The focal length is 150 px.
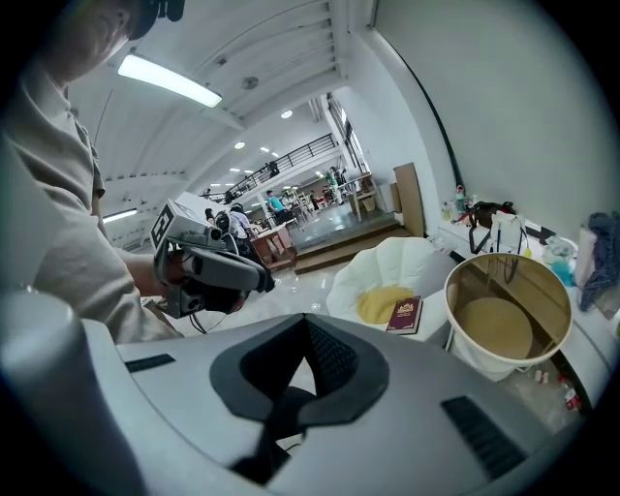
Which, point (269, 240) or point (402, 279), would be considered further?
point (269, 240)

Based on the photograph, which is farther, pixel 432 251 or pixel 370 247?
pixel 370 247

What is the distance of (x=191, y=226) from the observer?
0.185 m

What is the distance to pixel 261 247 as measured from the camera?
2.631 m

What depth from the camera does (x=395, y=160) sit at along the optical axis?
1720 millimetres

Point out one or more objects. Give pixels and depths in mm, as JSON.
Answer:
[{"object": "book", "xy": [404, 315], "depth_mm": 650}]

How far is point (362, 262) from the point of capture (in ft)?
3.910

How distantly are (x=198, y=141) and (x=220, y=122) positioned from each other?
59.5 cm

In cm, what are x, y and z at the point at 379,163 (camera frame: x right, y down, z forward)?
(130.5, -147.4, 237.2)

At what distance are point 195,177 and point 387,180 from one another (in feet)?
13.196

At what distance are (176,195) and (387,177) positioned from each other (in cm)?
481.3

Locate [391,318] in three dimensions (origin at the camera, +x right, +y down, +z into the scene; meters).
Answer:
(0.465, 0.427, 0.703)

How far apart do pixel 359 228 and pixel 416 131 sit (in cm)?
165.3

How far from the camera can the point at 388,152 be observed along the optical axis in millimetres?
1821

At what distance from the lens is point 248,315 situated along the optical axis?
5.777 ft

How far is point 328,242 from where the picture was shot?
8.013ft

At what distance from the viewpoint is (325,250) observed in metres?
2.381

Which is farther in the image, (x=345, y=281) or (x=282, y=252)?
(x=282, y=252)
